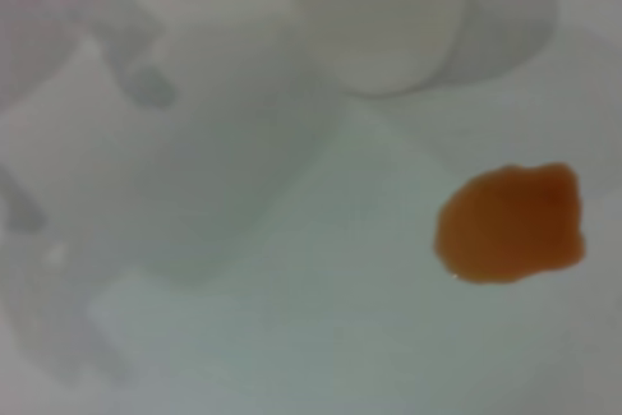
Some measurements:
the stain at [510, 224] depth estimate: 25.0cm.
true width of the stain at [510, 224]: 4.5cm.
